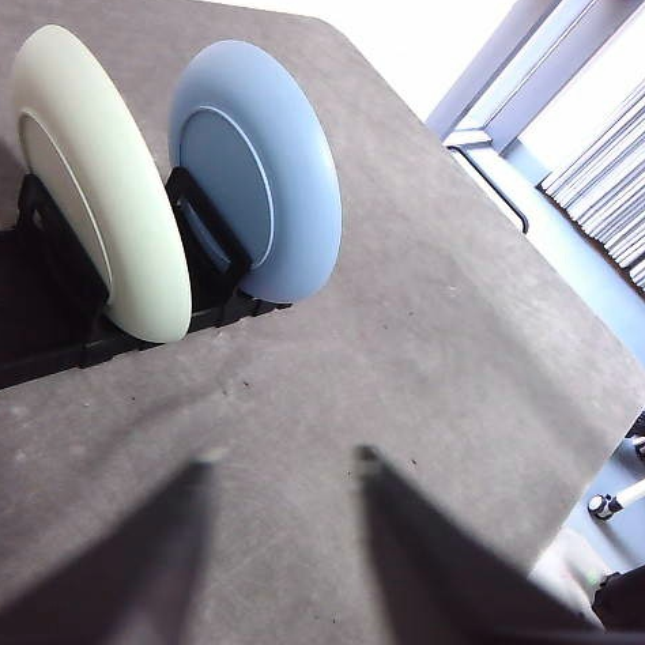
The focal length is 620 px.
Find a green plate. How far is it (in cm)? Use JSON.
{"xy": [106, 183], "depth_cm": 29.9}
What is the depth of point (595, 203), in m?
3.306
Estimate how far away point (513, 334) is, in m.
0.754
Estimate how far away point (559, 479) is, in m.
0.627
